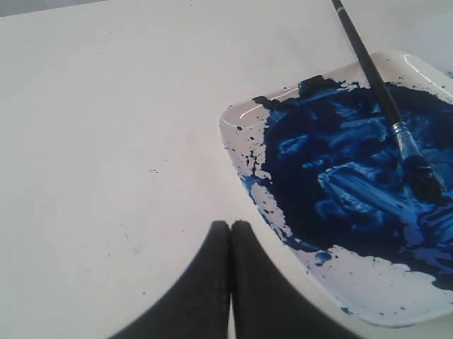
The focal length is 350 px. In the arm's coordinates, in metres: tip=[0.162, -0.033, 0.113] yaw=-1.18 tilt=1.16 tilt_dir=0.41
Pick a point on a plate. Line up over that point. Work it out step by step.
Plate: pixel (244, 114)
Spot straight below the gripper: below the picture
Gap right in the picture ≈ 0.010 m
Gap up in the picture ≈ 0.183 m
Picture right, in the arm's axes = (cos(yaw), sin(yaw)) = (cos(-1.18), sin(-1.18)) = (0.381, -0.925)
Picture up, in the arm's axes = (-sin(yaw), cos(yaw)) = (0.925, 0.381)
Move = gap right × picture right + gap up × picture up = 0.010 × (0.381, -0.925) + 0.183 × (0.925, 0.381) = (0.173, 0.060) m
Goal = tip + move = (0.162, -0.033) + (0.173, 0.060) = (0.335, 0.027) m
Length of the move = √(0.173² + 0.060²) = 0.183 m
Lined up before moving (within 0.02 m)? 0.183 ≥ 0.02, so no
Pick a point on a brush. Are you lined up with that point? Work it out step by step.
Brush: pixel (375, 78)
Spot straight below the gripper: below the picture
Gap right in the picture ≈ 0.134 m
Gap up in the picture ≈ 0.221 m
Picture right, in the arm's axes = (cos(yaw), sin(yaw)) = (cos(-1.18), sin(-1.18)) = (0.381, -0.925)
Picture up, in the arm's axes = (-sin(yaw), cos(yaw)) = (0.925, 0.381)
Move = gap right × picture right + gap up × picture up = 0.134 × (0.381, -0.925) + 0.221 × (0.925, 0.381) = (0.255, -0.040) m
Goal = tip + move = (0.162, -0.033) + (0.255, -0.040) = (0.417, -0.073) m
Length of the move = √(0.255² + (-0.040)²) = 0.258 m
Lined up (within 0.02 m)? 0.258 ≥ 0.02, so no
